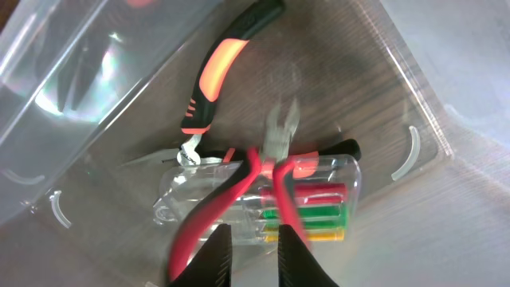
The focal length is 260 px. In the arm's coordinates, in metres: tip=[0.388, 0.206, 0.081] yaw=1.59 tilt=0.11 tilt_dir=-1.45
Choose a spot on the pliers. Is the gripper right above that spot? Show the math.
Pliers: pixel (250, 167)
Going straight down, the gripper lands at: (267, 141)
Offset right in the image ~ -0.010 m
Offset up in the image ~ -0.012 m
Image right, in the arm's axes = (cos(yaw), sin(yaw)) = (cos(1.59), sin(1.59)) = (-0.019, 1.000)
Image up, in the arm's axes = (-sin(yaw), cos(yaw)) = (-1.000, -0.019)
Move = offset right * image right + offset up * image up = -0.010 * (-0.019, 1.000) + (-0.012) * (-1.000, -0.019) = (0.012, -0.010) m
Goal = tip + move = (0.388, 0.206) + (0.012, -0.010) = (0.400, 0.196) m
Length of the move = sqrt(0.012**2 + (-0.010)**2) = 0.016 m
Lined up (within 0.02 m)? 0.016 < 0.02, so yes
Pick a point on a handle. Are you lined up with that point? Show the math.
Handle: pixel (245, 24)
Going straight down, the gripper lands at: (267, 141)
Offset right in the image ~ -0.014 m
Offset up in the image ~ 0.070 m
Image right, in the arm's axes = (cos(yaw), sin(yaw)) = (cos(1.59), sin(1.59)) = (-0.019, 1.000)
Image up, in the arm's axes = (-sin(yaw), cos(yaw)) = (-1.000, -0.019)
Move = offset right * image right + offset up * image up = -0.014 * (-0.019, 1.000) + 0.070 * (-1.000, -0.019) = (-0.070, -0.015) m
Goal = tip + move = (0.388, 0.206) + (-0.070, -0.015) = (0.318, 0.191) m
Length of the move = sqrt((-0.070)**2 + (-0.015)**2) = 0.072 m
Lined up (within 0.02 m)? 0.072 >= 0.02, so no
